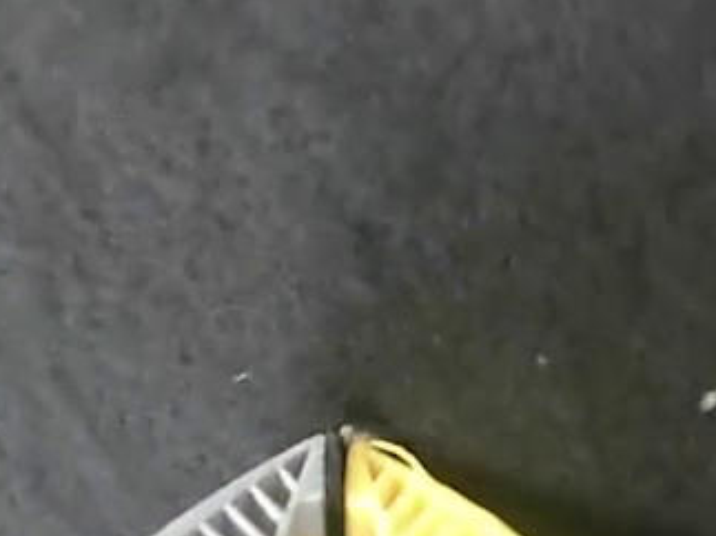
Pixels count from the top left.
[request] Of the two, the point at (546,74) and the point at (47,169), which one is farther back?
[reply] point at (47,169)
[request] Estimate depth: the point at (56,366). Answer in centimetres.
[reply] 14.2
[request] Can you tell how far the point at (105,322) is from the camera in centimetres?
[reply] 13.7
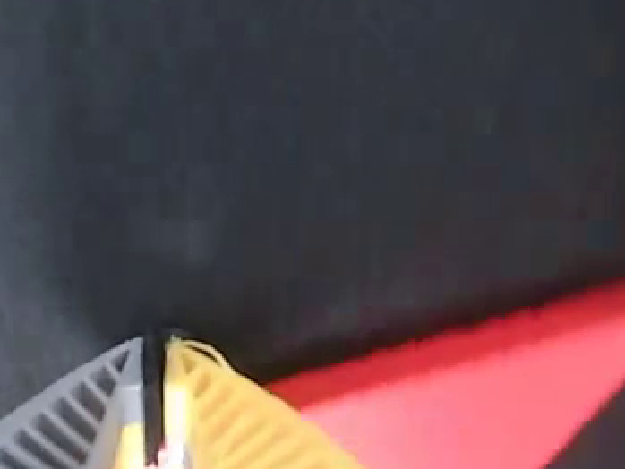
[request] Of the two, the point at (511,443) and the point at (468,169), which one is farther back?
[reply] point at (511,443)
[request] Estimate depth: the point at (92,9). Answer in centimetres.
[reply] 8.9
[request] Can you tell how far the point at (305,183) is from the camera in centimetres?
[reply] 10.5
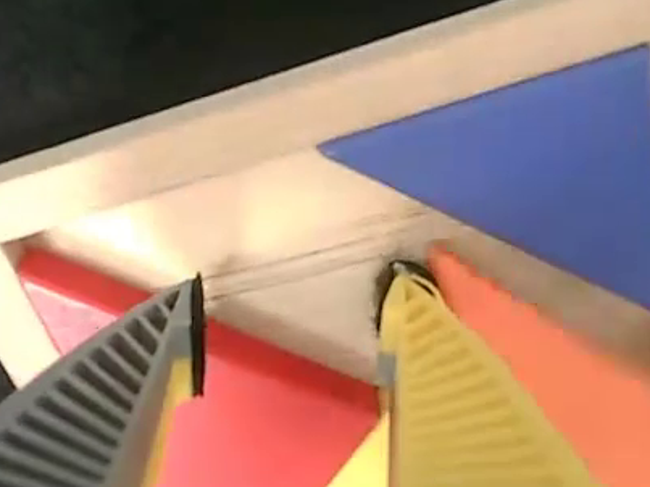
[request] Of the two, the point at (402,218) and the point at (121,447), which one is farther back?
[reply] point at (402,218)
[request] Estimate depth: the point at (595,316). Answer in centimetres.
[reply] 13.1
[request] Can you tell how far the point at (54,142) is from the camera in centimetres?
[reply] 10.9
